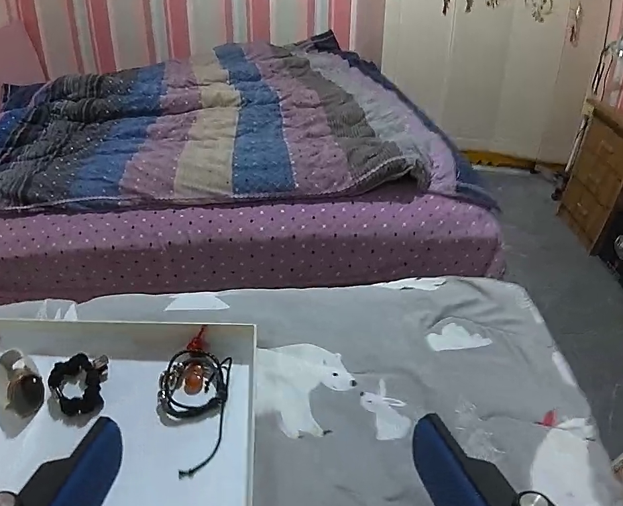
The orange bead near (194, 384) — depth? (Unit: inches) Approximately 14 in
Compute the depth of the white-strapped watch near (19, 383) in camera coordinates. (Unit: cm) Approximately 30 cm
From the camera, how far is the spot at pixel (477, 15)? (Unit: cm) Approximately 193 cm
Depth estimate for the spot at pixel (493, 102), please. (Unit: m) Approximately 2.29 m
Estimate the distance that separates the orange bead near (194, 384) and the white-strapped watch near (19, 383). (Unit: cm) Approximately 17 cm
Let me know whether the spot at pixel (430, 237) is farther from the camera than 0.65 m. Yes
